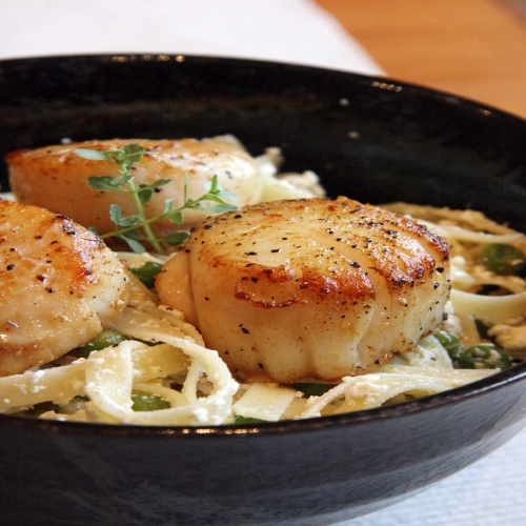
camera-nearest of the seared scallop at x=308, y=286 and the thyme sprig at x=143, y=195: seared scallop
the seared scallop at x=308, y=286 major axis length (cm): 4.6
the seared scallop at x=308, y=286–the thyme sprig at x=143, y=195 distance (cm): 4.2
